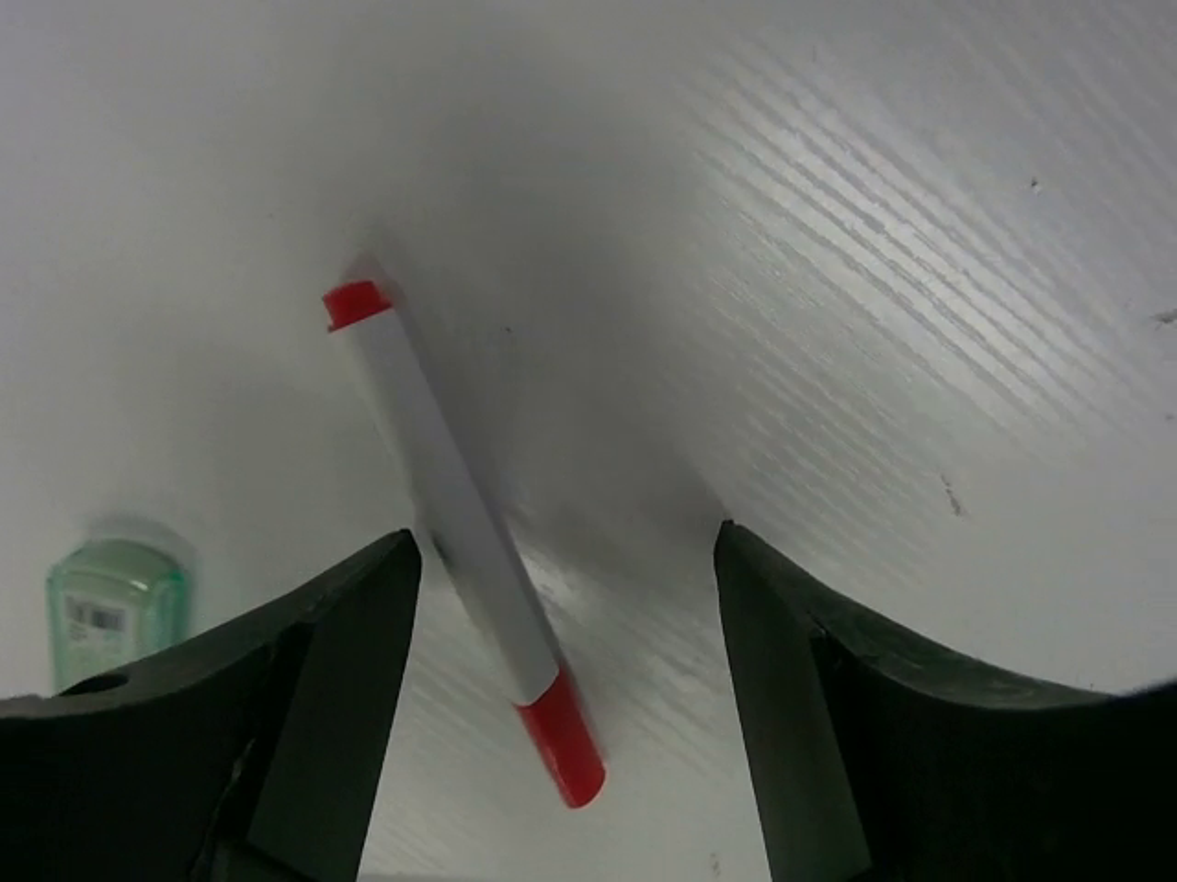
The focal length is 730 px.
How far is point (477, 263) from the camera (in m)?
0.139
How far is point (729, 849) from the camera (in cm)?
17.6
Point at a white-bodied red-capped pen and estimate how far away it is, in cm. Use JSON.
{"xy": [475, 546], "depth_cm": 15.6}
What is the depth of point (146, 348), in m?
0.152
